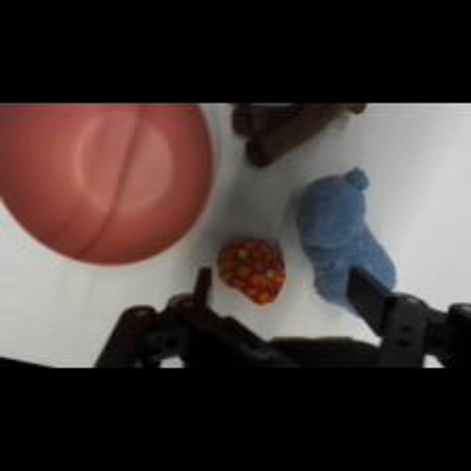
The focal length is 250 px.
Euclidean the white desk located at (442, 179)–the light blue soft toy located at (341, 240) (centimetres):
17.5
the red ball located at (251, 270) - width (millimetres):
70
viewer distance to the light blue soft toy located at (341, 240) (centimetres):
22.9
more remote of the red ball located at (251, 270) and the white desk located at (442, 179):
white desk
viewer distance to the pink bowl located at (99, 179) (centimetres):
26.0
